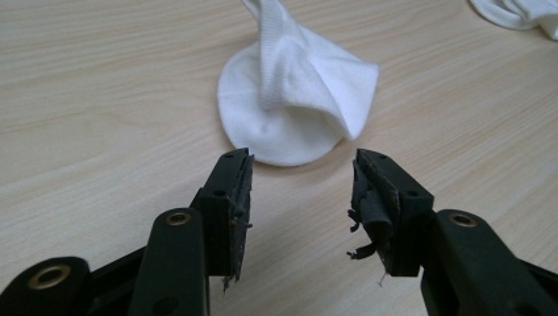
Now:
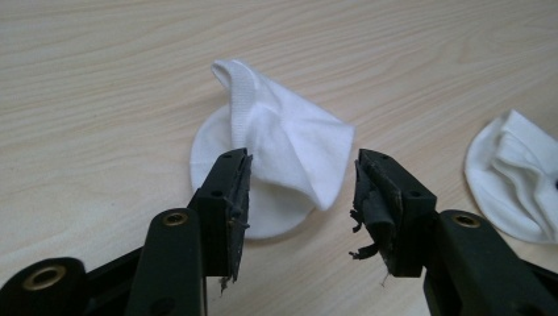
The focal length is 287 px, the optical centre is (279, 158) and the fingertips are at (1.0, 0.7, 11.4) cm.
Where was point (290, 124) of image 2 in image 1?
[316, 60]
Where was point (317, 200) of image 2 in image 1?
[346, 127]
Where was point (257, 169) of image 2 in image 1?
[287, 93]
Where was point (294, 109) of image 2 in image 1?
[319, 48]
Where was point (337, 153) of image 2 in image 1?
[363, 87]
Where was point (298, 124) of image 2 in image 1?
[323, 60]
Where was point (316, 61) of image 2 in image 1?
[339, 11]
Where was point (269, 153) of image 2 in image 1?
[299, 77]
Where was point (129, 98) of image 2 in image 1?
[153, 39]
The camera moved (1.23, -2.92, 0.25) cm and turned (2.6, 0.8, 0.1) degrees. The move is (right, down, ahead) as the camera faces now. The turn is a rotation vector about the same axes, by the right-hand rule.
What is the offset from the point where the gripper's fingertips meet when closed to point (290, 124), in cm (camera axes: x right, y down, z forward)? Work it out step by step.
Match in image 1: (316, 60)
Lens distortion: small
With the camera's turn undone = (316, 60) rotated by (-2.6, -0.8, -0.1) degrees = (311, 74)
Parallax in y = 74 − 124 = -50 px
Pixels from centre = 74 − 158 = -84 px
Depth = (focal length × move down − pixels from centre × move ahead) / parallax = (287 × (-2.92) − (-84) × 0.25) / (-50) = (-838.04 − (-21)) / (-50) = -817.04 / (-50) = 16.3 cm
Right of the camera = (x − centre x) × depth / focal length = (290 − 279) × 16.3 / 287 = 0.6 cm
Down from the camera = (y − centre y) × depth / focal length = (124 − 158) × 16.3 / 287 = -1.9 cm
From the fingertips = (right, down, depth) − fingertips = (0.6, -1.9, 16.3) − (1.0, 0.7, 11.4) = (-0.4, -2.6, 4.9) cm
Is that point where the fingertips would close? no
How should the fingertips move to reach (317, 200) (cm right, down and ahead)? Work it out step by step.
Match in image 1: (346, 127)
Lens distortion: small
With the camera's turn undone = (346, 127) rotated by (-2.6, -0.8, -0.1) degrees = (341, 140)
Parallax in y = 140 − 200 = -60 px
Pixels from centre = 140 − 158 = -18 px
Depth = (focal length × move down − pixels from centre × move ahead) / parallax = (287 × (-2.92) − (-18) × 0.25) / (-60) = (-838.04 − (-4.5)) / (-60) = -833.54 / (-60) = 13.9 cm
Right of the camera = (x − centre x) × depth / focal length = (317 − 279) × 13.9 / 287 = 1.8 cm
Down from the camera = (y − centre y) × depth / focal length = (200 − 158) × 13.9 / 287 = 2.0 cm
From the fingertips = (right, down, depth) − fingertips = (1.8, 2.0, 13.9) − (1.0, 0.7, 11.4) = (0.8, 1.3, 2.5) cm
Is that point where the fingertips would close? no
